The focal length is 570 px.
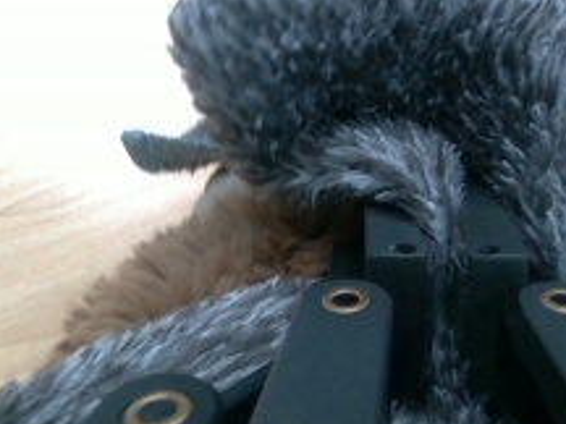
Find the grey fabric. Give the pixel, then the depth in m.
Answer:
(562, 108), 0.093 m

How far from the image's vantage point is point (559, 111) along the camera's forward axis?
0.306 ft

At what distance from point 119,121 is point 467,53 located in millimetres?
219

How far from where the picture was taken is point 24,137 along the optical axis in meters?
0.277

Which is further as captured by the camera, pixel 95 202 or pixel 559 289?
pixel 95 202

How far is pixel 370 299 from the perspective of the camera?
77 mm

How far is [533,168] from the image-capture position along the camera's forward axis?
9.4 centimetres

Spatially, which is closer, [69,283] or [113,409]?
[113,409]

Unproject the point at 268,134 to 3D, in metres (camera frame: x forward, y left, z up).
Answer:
(0.107, 0.002, 0.014)

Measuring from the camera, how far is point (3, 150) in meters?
0.271

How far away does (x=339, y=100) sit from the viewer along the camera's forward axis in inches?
4.10

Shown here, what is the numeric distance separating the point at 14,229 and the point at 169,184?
0.196 feet

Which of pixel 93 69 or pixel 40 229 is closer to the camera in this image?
pixel 40 229

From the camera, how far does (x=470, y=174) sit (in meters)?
0.102

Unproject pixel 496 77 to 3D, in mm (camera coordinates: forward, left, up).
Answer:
(96, -38, 24)

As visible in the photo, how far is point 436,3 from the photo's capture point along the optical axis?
0.096 m

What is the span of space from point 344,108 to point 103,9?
29.3cm
